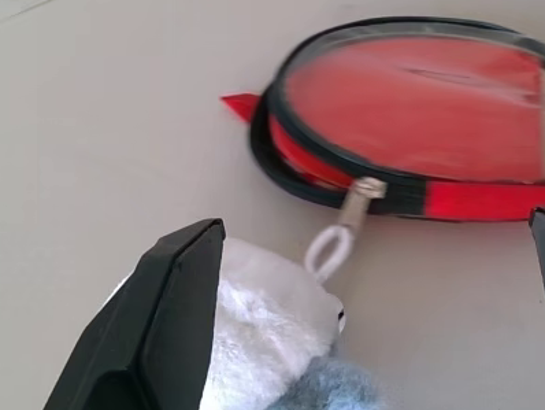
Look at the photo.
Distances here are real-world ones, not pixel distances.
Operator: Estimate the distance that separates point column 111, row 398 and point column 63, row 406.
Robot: I get 0.7 centimetres.
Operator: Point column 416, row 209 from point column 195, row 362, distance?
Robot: That's roughly 15.3 centimetres.
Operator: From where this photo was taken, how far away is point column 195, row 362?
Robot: Maybe 10.3 centimetres.
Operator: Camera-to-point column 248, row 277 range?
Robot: It's about 17.2 centimetres away.
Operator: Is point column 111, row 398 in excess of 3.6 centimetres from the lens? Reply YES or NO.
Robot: YES
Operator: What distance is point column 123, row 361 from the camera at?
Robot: About 7.9 centimetres from the camera.
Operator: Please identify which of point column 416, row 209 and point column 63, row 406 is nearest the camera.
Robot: Point column 63, row 406 is nearer the lens.
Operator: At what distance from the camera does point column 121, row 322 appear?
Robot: 8.7 centimetres.
